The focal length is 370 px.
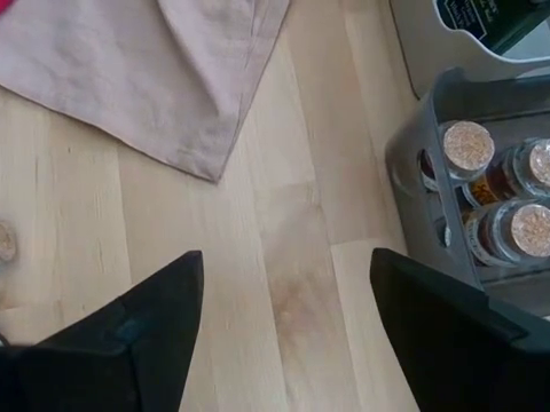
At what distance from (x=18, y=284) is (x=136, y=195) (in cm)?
9.8

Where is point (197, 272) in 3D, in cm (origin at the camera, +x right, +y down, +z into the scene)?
(-2.0, 1.8, 9.7)

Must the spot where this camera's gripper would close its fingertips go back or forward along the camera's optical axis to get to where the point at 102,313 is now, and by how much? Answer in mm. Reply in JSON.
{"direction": "back", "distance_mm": 41}

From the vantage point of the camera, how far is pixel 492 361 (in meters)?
0.063

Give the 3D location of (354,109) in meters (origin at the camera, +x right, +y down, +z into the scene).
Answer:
(0.061, -0.074, 0.290)

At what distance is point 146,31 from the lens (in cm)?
28.1

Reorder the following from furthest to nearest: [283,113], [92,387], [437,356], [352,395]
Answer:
1. [283,113]
2. [352,395]
3. [437,356]
4. [92,387]

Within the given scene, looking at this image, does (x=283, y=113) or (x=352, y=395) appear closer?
(x=352, y=395)

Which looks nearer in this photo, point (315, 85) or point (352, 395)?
point (352, 395)

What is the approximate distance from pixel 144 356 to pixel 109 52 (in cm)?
27.4

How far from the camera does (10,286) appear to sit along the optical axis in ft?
0.789

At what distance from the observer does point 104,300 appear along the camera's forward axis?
9.68 inches

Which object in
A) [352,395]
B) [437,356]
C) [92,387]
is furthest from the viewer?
[352,395]

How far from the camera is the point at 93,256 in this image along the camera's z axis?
250mm

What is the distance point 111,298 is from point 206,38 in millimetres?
203

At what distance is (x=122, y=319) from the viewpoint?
6.6cm

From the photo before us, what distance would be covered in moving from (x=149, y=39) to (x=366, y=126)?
178mm

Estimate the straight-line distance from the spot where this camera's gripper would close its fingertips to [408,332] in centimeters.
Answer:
3.6

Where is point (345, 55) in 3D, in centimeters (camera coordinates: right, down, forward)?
(5.5, -11.9, 29.8)

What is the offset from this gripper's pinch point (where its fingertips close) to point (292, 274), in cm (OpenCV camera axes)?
(0.8, 2.9, 15.3)

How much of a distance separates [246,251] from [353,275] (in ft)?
0.252

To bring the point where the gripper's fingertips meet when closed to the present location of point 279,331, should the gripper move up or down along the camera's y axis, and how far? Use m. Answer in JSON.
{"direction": "down", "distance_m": 0.067}

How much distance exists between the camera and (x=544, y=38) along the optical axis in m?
0.315

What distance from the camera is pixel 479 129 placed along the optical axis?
22.6 centimetres

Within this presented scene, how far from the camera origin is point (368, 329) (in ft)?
0.858

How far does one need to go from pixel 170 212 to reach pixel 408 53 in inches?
8.52

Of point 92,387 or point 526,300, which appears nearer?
point 92,387
